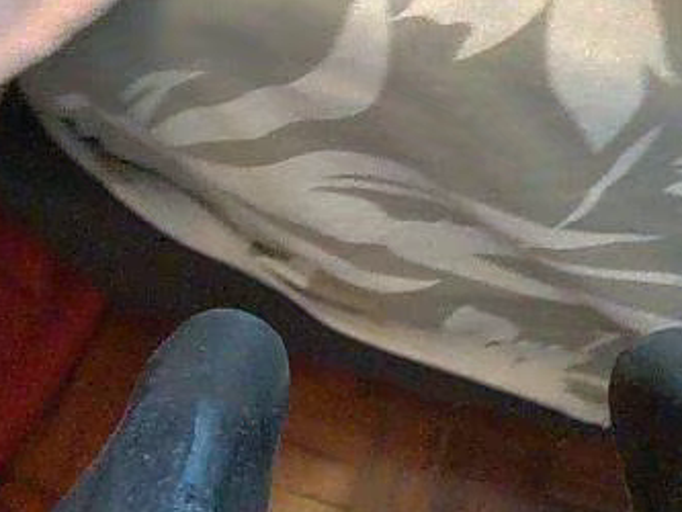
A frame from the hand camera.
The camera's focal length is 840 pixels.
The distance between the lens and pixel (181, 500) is 0.062 m.
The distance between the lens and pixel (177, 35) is 0.226 m.
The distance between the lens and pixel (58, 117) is 0.281 m.
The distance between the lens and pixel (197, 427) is 0.070 m.
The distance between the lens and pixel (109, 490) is 0.064 m.
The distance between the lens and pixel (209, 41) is 0.225 m.
